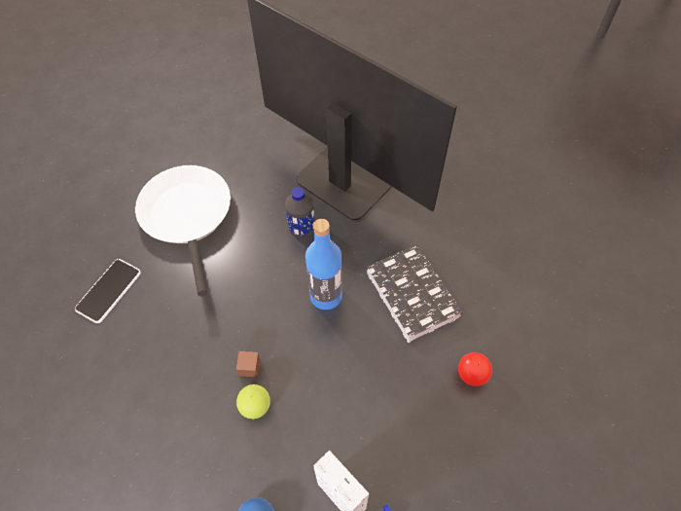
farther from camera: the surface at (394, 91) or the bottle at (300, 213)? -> bottle at (300, 213)
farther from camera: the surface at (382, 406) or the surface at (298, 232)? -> surface at (298, 232)
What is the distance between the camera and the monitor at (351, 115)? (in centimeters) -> 132
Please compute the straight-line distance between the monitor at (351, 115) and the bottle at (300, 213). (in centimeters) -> 26
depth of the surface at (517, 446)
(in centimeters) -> 121
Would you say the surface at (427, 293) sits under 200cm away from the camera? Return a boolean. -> True
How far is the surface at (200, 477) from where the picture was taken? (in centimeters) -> 119
